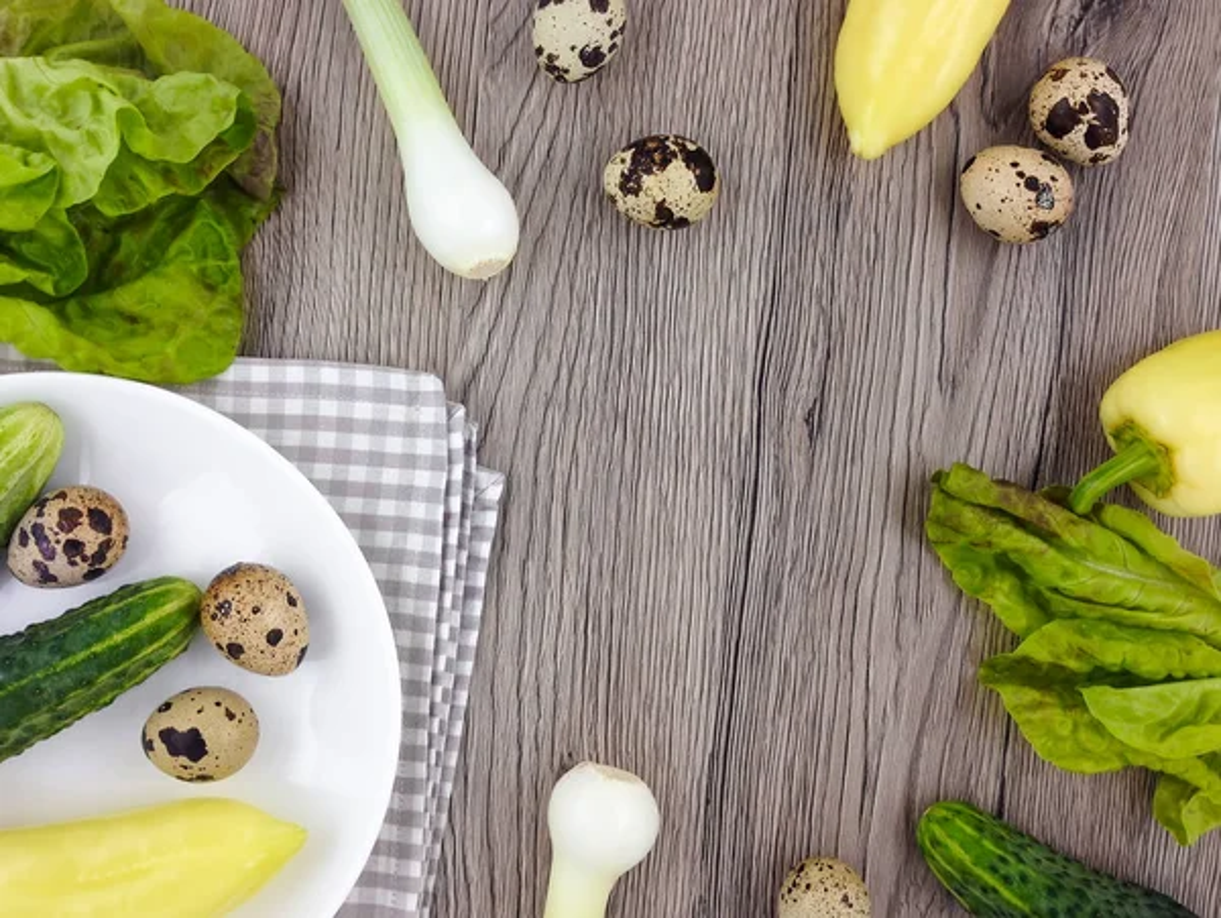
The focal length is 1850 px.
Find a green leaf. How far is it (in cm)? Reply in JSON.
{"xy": [1059, 721], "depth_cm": 53.6}
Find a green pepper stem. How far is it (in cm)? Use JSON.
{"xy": [1116, 475], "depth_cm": 52.5}
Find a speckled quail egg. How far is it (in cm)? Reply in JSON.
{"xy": [202, 735], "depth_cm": 49.7}
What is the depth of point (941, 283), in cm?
55.3
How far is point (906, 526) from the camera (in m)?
0.55
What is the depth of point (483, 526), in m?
0.55
